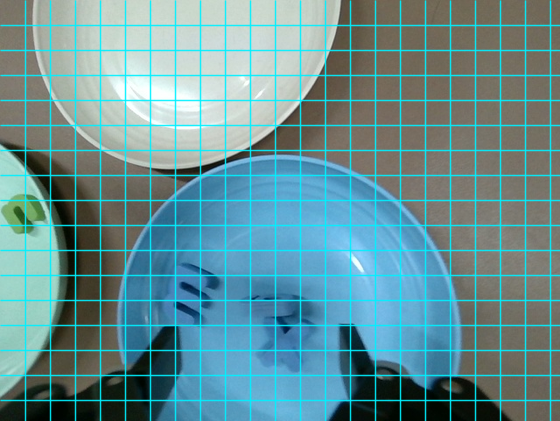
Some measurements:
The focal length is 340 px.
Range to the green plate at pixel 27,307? About 0.244 meters from the camera.
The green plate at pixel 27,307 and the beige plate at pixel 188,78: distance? Somewhere around 0.202 meters.
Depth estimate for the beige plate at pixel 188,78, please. It's about 0.230 meters away.
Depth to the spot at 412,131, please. Around 0.210 meters.
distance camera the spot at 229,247 Its depth is about 0.220 meters.
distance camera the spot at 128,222 The spot at 128,222 sits about 0.238 meters away.
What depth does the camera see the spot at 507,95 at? Looks like 0.201 meters.
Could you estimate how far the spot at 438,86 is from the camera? 0.208 meters from the camera.
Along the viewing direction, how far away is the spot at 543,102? The camera is 0.198 meters from the spot at 543,102.
